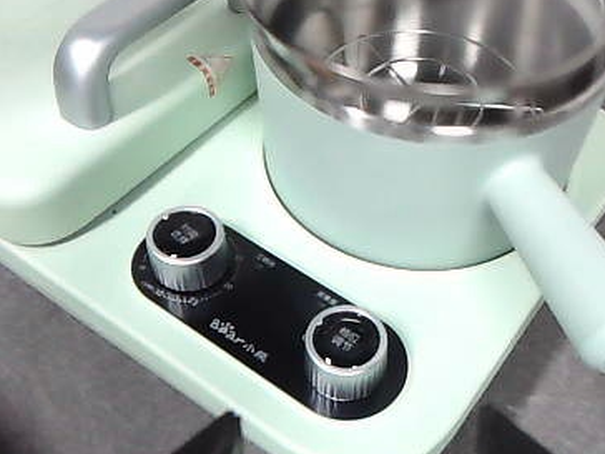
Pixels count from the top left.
How far apart are the point at [595, 142] and the point at [148, 137] in real space, point to point?

22.5 cm

distance camera the point at [148, 137]

35.9 cm

If you measured straight from the point at [476, 406] to the point at [457, 103] with a ruler, what would you get?

15.7 cm

